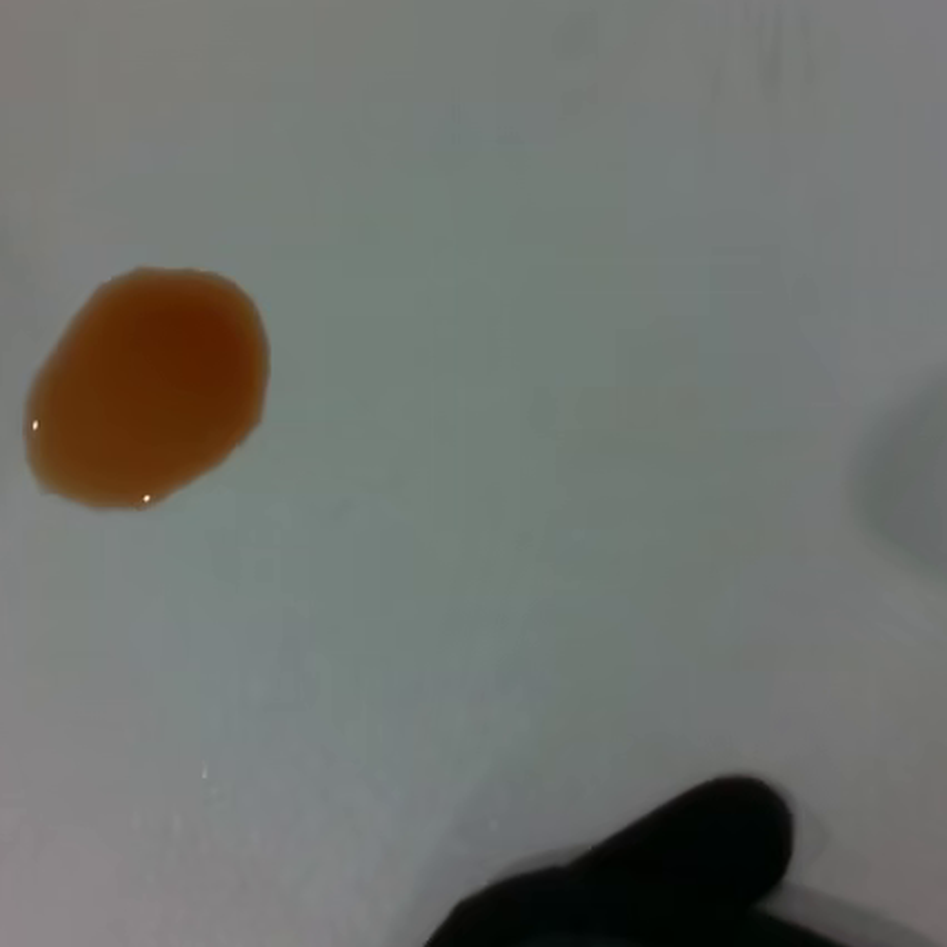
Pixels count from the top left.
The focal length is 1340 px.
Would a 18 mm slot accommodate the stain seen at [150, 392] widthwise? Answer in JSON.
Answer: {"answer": false}
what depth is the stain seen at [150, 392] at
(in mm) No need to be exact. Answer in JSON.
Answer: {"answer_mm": 229}
